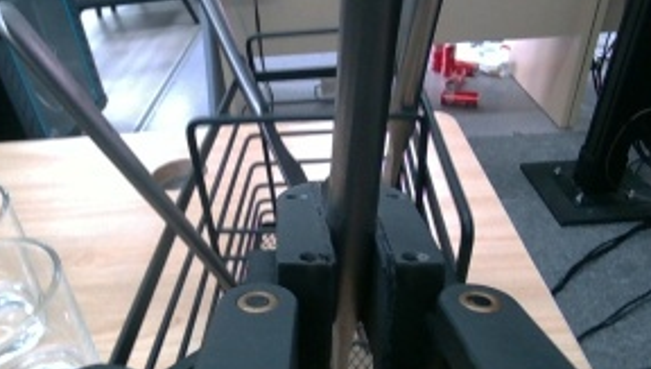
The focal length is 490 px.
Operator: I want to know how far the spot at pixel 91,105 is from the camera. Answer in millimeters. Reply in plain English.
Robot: The spot at pixel 91,105 is at a depth of 122 millimeters.
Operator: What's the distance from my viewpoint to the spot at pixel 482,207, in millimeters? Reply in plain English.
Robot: In camera coordinates, the spot at pixel 482,207 has a depth of 361 millimeters.
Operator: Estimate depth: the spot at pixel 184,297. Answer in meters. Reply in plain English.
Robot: From the viewpoint of this photo, the spot at pixel 184,297 is 0.300 meters away.
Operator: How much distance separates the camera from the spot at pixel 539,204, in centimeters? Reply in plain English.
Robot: From where the picture was taken, the spot at pixel 539,204 is about 141.8 centimeters away.
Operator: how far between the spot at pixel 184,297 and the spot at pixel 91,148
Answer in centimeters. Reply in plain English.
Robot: distance from the spot at pixel 184,297 to the spot at pixel 91,148 is roughly 24.2 centimeters
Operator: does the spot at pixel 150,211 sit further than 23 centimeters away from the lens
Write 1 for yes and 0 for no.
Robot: 1
